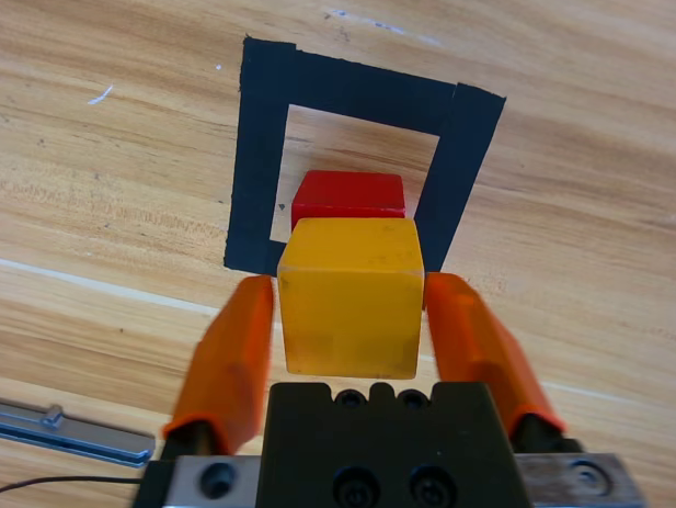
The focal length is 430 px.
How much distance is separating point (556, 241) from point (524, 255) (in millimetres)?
14

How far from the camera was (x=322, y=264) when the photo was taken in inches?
4.71

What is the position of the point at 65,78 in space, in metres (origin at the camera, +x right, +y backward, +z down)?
(-0.113, -0.177, -0.073)

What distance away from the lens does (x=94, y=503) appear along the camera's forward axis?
1.054 ft

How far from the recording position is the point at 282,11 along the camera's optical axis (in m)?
0.16

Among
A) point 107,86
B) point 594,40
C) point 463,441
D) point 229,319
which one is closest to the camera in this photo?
point 463,441

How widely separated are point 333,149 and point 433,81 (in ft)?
0.15

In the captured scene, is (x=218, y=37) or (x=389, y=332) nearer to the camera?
(x=389, y=332)

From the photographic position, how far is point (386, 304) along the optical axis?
121 millimetres

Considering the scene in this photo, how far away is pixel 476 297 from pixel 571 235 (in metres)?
0.09

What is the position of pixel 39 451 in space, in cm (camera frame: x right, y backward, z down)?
(-21.2, -29.6, 14.0)

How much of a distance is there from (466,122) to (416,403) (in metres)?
0.12

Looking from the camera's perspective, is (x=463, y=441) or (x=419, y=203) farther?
(x=419, y=203)

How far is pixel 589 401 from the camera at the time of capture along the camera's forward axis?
23.2cm

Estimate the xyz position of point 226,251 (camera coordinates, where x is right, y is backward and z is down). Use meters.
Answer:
(-0.054, -0.208, -0.001)

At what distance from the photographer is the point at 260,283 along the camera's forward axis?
0.13 m

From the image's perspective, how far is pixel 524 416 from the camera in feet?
0.31

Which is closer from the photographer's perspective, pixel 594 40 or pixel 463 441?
pixel 463 441

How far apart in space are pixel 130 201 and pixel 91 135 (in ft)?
0.11

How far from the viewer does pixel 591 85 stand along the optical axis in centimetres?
16.1

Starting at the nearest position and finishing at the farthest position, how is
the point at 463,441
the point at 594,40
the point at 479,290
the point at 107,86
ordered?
1. the point at 463,441
2. the point at 594,40
3. the point at 107,86
4. the point at 479,290

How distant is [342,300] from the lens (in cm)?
12.1

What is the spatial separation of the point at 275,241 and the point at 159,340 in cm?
9.6
